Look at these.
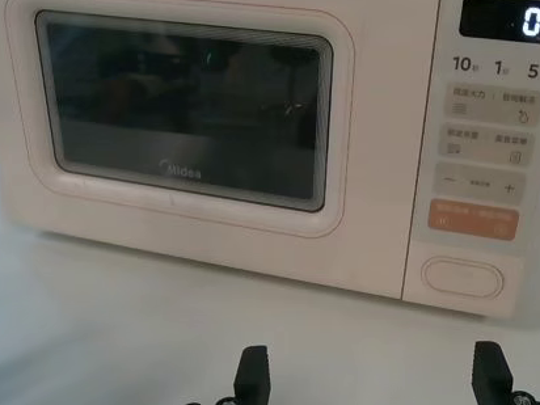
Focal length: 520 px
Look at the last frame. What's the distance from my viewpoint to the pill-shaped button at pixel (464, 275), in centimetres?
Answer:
36 centimetres
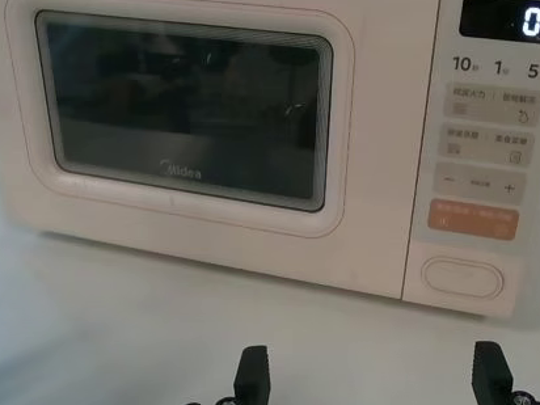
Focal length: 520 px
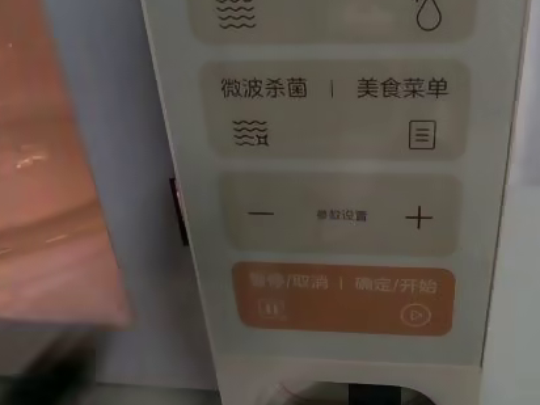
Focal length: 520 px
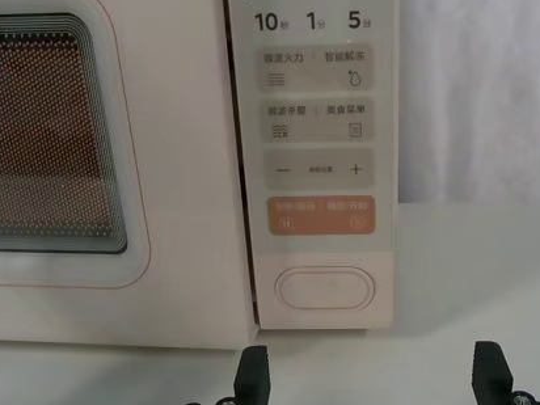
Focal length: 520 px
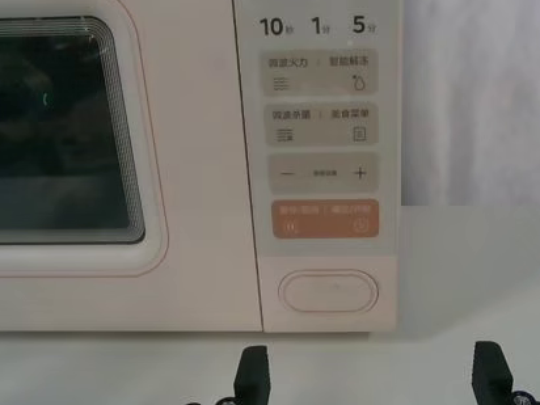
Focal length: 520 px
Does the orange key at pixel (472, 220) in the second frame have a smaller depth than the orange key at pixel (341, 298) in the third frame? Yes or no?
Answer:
no
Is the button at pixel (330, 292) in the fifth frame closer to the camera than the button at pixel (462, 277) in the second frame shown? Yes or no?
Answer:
yes
